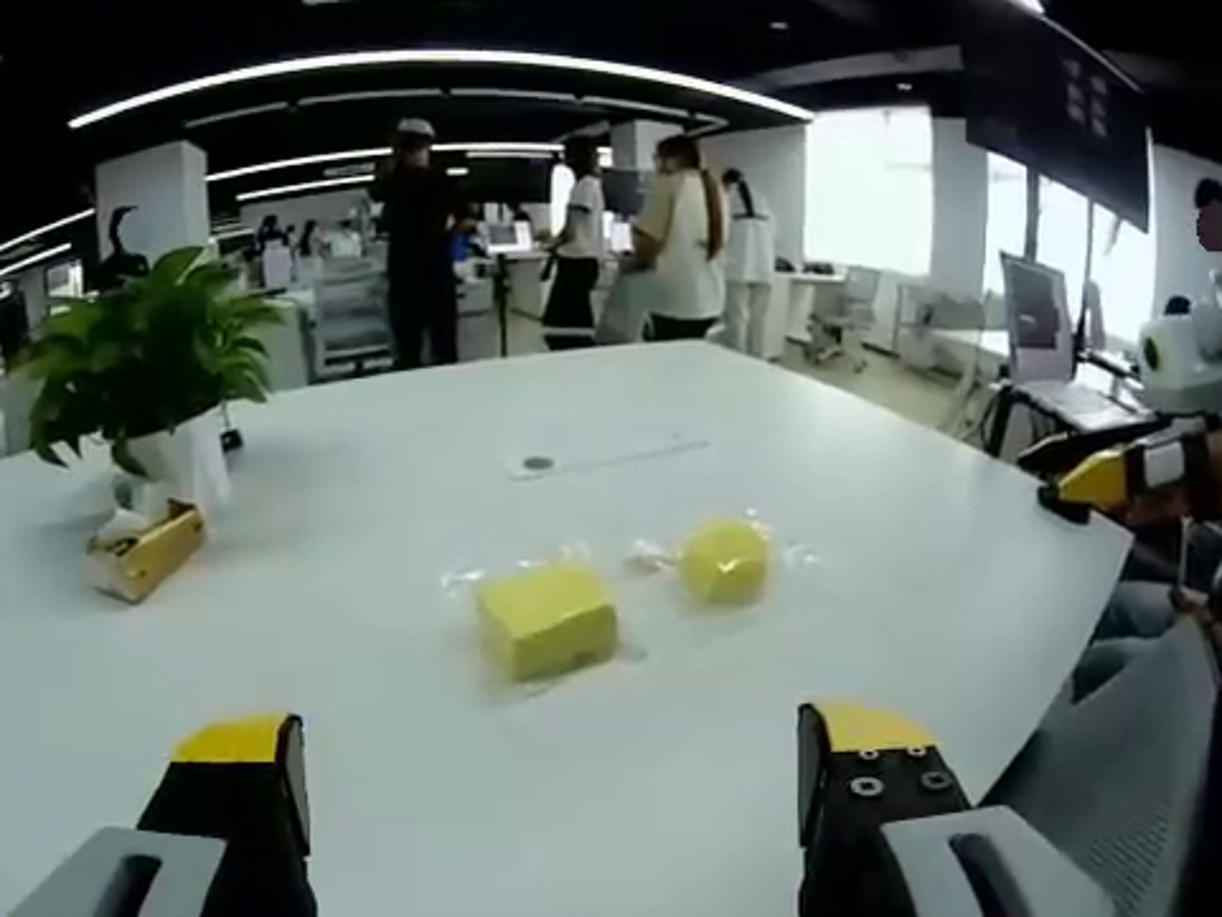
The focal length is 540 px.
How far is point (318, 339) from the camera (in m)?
3.057
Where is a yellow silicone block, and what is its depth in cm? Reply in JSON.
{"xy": [547, 618], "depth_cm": 36.6}
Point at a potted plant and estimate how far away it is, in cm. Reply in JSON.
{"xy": [135, 367], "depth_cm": 44.4}
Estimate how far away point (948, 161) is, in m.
3.365
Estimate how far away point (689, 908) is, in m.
0.199
